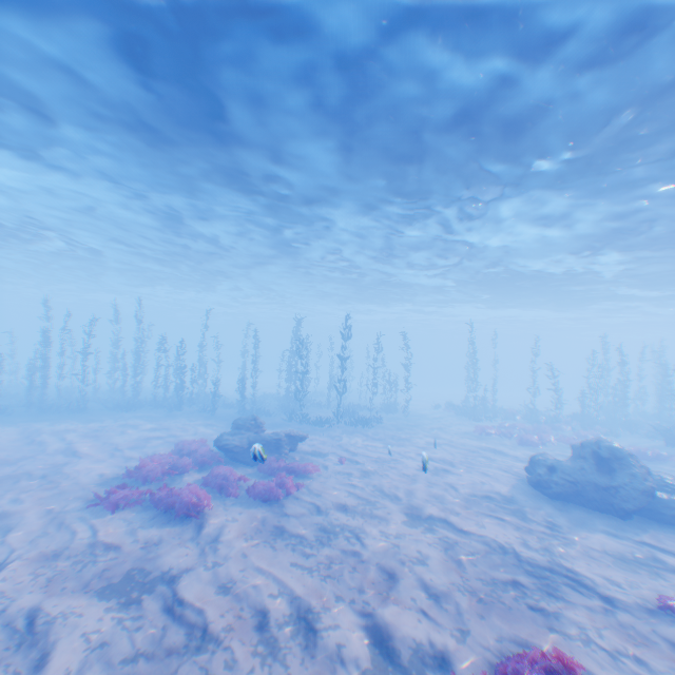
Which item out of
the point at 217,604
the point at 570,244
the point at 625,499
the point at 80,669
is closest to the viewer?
the point at 80,669

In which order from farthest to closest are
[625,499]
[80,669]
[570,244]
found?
[570,244], [625,499], [80,669]

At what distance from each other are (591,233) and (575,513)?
15761mm

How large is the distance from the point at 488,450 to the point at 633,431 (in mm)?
16342

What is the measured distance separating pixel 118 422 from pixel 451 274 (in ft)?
91.3

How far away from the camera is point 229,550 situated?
8.26 meters

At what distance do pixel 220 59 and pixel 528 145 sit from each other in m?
10.4

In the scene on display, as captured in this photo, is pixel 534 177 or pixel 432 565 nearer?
pixel 432 565

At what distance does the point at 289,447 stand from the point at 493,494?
8.67 m

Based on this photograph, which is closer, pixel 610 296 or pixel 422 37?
pixel 422 37

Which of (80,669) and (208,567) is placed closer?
(80,669)

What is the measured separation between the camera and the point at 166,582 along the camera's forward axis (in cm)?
699

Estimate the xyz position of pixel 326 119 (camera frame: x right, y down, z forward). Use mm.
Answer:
(-369, -7260, 11250)

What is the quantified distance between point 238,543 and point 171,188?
16.0m

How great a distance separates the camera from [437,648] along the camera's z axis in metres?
5.75

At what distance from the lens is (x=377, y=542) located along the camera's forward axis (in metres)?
8.95

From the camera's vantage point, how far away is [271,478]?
1315cm

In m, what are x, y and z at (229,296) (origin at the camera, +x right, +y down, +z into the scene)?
(-15.80, -5.93, 49.31)

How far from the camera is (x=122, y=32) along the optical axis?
8500mm

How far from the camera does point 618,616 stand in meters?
6.73

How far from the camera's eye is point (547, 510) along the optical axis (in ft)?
37.8

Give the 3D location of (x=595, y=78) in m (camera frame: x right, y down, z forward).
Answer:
(6.95, -6.98, 9.10)

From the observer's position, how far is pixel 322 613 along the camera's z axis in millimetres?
6395
